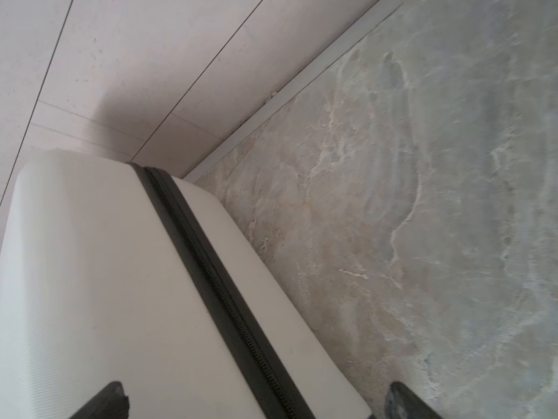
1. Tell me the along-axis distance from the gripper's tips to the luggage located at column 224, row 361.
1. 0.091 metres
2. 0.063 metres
2
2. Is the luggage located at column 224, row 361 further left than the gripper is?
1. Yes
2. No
1
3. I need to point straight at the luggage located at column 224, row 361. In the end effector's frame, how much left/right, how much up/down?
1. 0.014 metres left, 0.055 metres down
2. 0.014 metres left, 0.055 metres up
1
